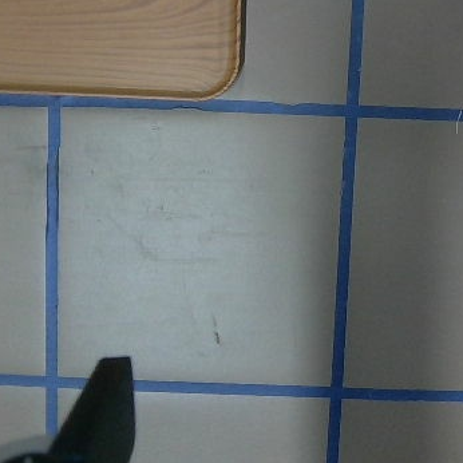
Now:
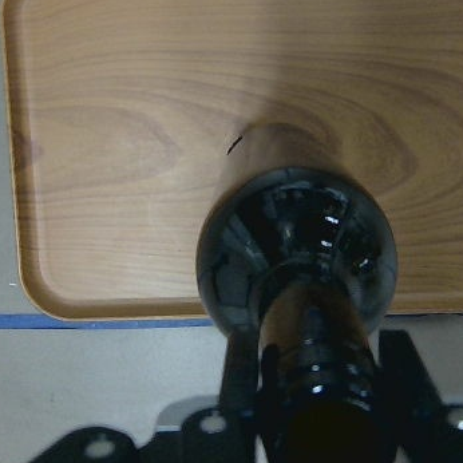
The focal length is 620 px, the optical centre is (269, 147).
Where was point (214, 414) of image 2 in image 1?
on the gripper
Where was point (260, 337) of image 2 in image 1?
moved
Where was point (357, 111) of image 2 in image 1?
out of view
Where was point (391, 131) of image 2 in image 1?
out of view
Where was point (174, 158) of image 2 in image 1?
out of view
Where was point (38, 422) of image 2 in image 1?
out of view
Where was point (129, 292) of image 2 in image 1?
out of view
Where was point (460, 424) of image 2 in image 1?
on the gripper
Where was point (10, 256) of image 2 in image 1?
out of view
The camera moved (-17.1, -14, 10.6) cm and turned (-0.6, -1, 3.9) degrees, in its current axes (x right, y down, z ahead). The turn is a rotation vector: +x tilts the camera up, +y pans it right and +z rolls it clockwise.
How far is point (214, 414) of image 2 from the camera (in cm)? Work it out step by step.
Match in image 1: it moves with the camera, so can't triangulate
Depth by eye ≈ 11.5 cm
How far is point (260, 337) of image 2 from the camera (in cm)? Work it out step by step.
Match in image 1: it moved, so can't triangulate
Depth by eye ≈ 15.9 cm
